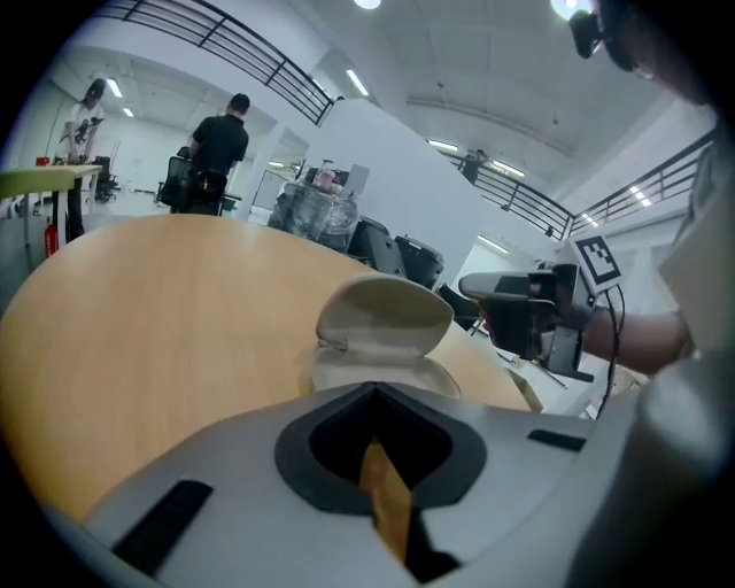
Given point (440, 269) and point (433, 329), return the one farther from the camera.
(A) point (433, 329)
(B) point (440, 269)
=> (B) point (440, 269)
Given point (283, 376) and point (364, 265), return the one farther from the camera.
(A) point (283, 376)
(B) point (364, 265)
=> (B) point (364, 265)
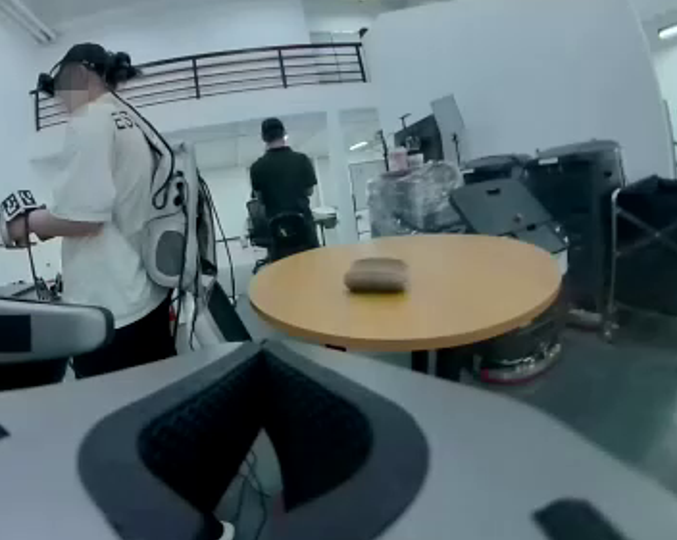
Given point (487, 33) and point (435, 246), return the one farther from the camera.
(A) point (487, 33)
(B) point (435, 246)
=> (A) point (487, 33)
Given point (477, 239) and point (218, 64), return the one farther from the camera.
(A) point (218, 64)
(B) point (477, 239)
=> (A) point (218, 64)
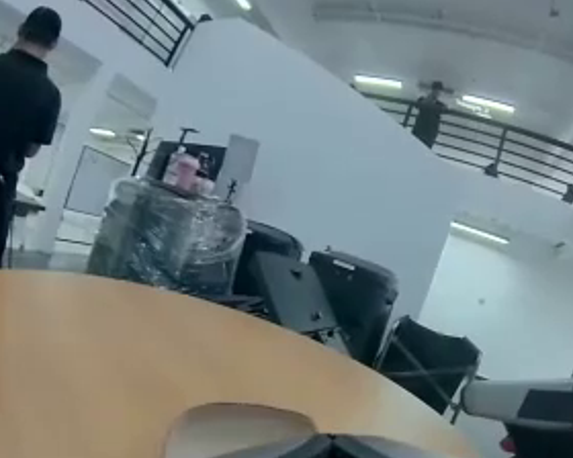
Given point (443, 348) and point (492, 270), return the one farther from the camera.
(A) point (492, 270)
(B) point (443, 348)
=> (A) point (492, 270)
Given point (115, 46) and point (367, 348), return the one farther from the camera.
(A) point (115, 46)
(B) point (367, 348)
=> (A) point (115, 46)
